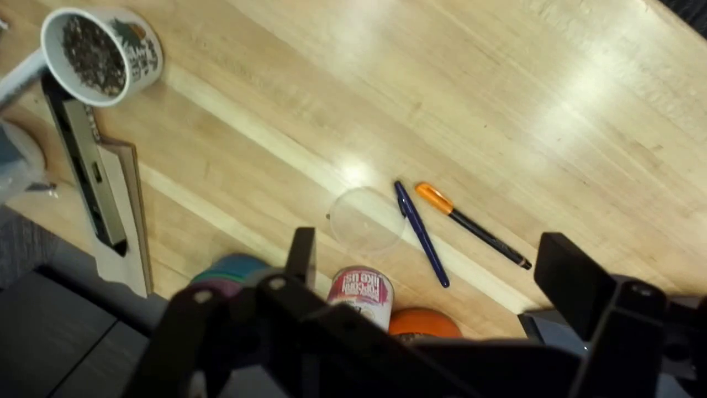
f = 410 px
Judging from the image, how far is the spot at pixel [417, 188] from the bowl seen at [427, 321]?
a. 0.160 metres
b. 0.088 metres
a

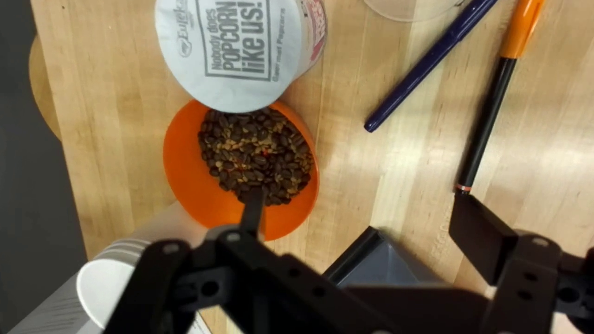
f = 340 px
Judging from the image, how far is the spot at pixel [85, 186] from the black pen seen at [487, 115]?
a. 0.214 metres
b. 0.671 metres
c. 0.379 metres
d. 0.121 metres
c

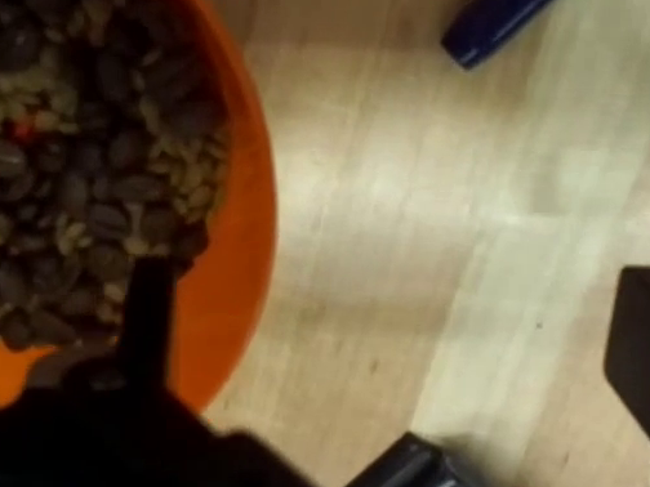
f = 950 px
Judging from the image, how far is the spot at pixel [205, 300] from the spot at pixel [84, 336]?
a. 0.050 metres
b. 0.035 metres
b

